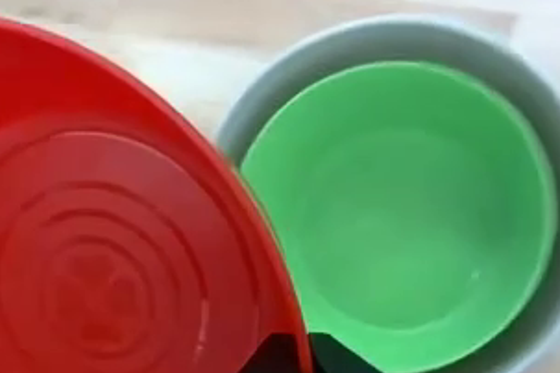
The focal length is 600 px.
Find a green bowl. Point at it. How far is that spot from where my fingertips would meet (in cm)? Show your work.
Where the fingertips would meet: at (314, 367), depth ≈ 10.9 cm
Green bowl: at (398, 174), depth ≈ 27.6 cm
Ahead = object depth - fingertip depth = 27.6 - 10.9 = 16.7 cm
Right of the fingertips ≈ 5.5 cm
Down from the fingertips ≈ -6.0 cm
Total distance = √(ahead² + right² + down²) = √(16.7² + 5.5² + (-6.0)²) = 18.6 cm
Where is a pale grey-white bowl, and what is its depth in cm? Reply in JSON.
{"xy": [387, 37], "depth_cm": 23.1}
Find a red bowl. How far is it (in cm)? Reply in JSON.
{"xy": [0, 292], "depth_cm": 15.0}
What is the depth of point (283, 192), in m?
0.270
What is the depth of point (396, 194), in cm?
27.7
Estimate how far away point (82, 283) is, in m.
0.146
